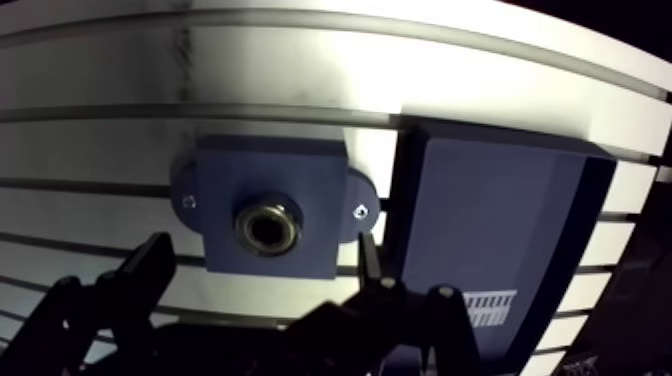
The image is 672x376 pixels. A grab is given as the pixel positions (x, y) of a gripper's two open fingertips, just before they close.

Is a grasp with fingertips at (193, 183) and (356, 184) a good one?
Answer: Yes

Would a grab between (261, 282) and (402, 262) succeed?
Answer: No

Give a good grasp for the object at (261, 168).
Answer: [[194, 199], [354, 208]]

